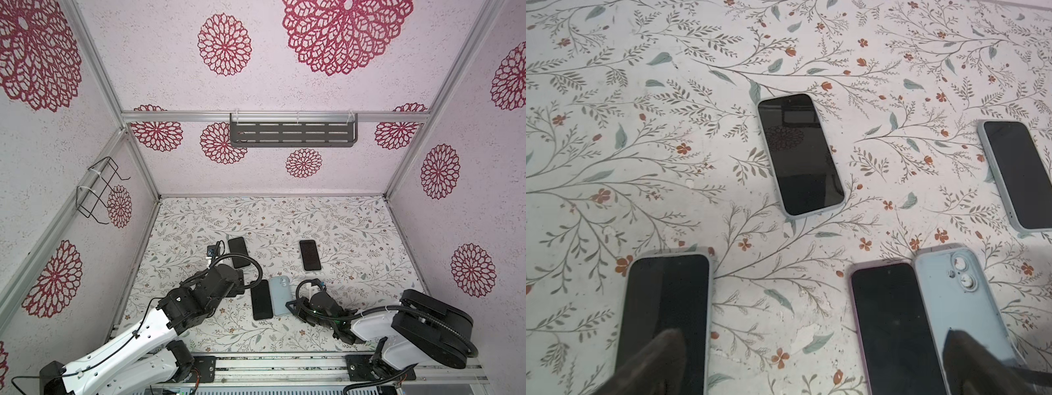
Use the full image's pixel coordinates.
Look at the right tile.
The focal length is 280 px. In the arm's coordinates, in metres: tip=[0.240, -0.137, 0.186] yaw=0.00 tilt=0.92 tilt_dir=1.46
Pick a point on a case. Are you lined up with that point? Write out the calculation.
Case: at (957, 289)
Where the gripper would land if it went straight down: (782, 336)
Gap right in the image: about 0.185 m
Gap up in the image: about 0.041 m
Image right, in the arm's axes = (cos(yaw), sin(yaw)) = (cos(0.00), sin(0.00)) = (1.000, 0.000)
Image up, in the arm's axes = (-sin(yaw), cos(yaw)) = (0.000, 1.000)
Move = gap right * image right + gap up * image up = 0.185 * (1.000, 0.000) + 0.041 * (0.000, 1.000) = (0.185, 0.041) m
Target = tip + move = (0.240, -0.137) + (0.185, 0.041) = (0.425, -0.096) m
Length of the move = sqrt(0.185^2 + 0.041^2) = 0.189 m
Lined up (within 0.02 m)? 0.189 >= 0.02, so no
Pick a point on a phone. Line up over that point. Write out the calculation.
Phone: at (896, 350)
Where the gripper would land if it went straight down: (782, 336)
Gap right in the image: about 0.106 m
Gap up in the image: about -0.012 m
Image right, in the arm's axes = (cos(yaw), sin(yaw)) = (cos(0.00), sin(0.00)) = (1.000, 0.000)
Image up, in the arm's axes = (-sin(yaw), cos(yaw)) = (0.000, 1.000)
Move = gap right * image right + gap up * image up = 0.106 * (1.000, 0.000) + (-0.012) * (0.000, 1.000) = (0.106, -0.012) m
Target = tip + move = (0.240, -0.137) + (0.106, -0.012) = (0.346, -0.149) m
Length of the move = sqrt(0.106^2 + (-0.012)^2) = 0.107 m
Lined up to begin with (within 0.02 m)? 0.107 >= 0.02, so no
